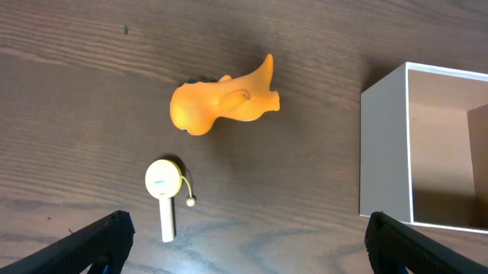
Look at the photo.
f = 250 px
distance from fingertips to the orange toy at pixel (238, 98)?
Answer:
8.1 in.
